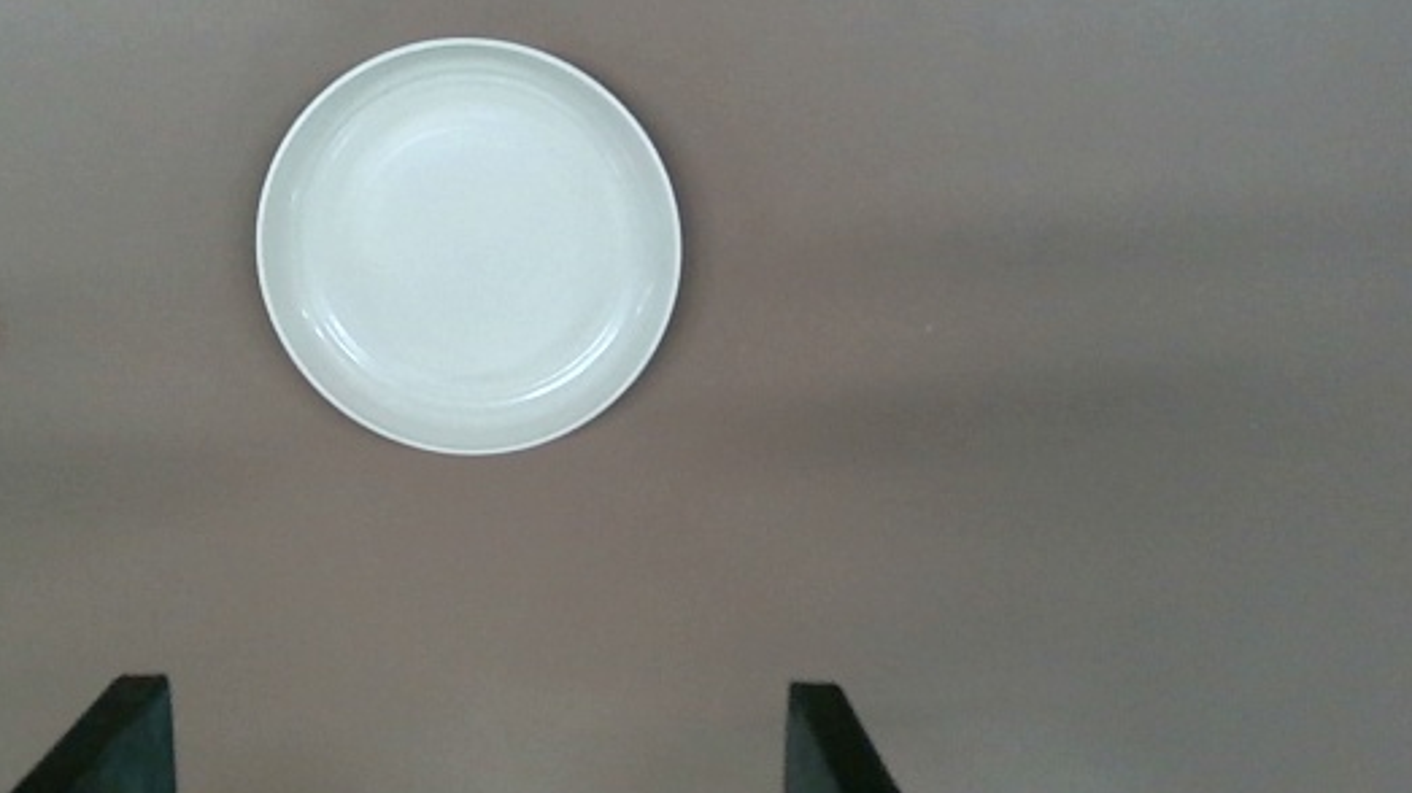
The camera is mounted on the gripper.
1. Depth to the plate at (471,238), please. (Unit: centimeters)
50.5cm
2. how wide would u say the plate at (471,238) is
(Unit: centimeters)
19.7cm
